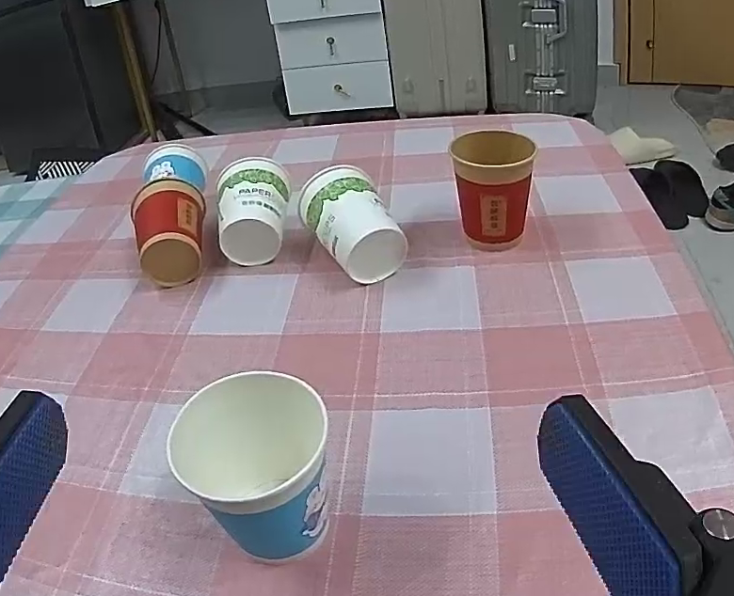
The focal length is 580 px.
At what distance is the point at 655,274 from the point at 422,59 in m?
1.444

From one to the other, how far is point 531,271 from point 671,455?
20.2 cm

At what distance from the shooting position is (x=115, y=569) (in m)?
0.279

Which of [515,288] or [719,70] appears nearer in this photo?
[515,288]

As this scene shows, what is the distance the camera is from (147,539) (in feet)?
0.972

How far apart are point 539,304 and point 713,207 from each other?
112.9 cm

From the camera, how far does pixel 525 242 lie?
497 mm

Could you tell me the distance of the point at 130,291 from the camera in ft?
1.630

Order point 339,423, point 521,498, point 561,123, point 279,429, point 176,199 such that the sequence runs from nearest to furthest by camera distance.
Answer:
point 279,429 → point 521,498 → point 339,423 → point 176,199 → point 561,123

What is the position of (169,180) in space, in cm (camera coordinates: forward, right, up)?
(51.7, -18.6, 11.1)

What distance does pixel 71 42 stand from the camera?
168.8 cm

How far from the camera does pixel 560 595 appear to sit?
252 millimetres

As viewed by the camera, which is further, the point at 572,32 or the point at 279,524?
the point at 572,32

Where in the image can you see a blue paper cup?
(263,477)

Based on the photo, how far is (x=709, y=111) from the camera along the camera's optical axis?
1862mm

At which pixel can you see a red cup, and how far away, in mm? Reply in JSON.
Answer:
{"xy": [168, 237], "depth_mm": 465}

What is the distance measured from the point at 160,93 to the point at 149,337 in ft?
7.000

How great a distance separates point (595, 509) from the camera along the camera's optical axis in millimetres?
92

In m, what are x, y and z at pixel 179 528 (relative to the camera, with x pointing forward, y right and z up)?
(0.302, -0.104, -0.136)
